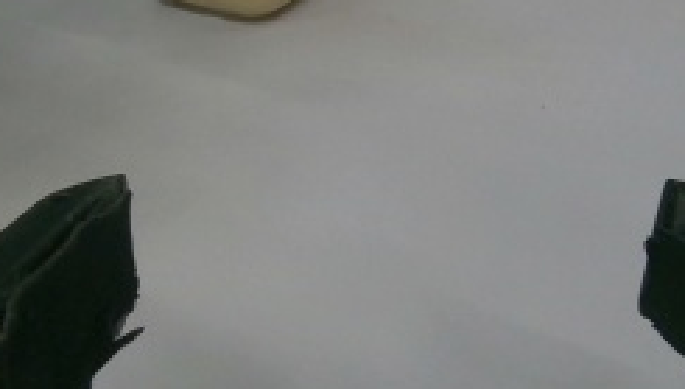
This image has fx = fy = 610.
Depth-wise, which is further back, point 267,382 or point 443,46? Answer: point 443,46
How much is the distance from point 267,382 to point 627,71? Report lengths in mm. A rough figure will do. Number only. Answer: 213
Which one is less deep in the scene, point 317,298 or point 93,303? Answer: point 93,303
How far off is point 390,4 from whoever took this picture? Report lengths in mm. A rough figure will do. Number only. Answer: 325
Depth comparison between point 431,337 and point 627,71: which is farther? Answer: point 627,71
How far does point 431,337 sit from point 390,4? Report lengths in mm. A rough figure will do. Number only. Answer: 208
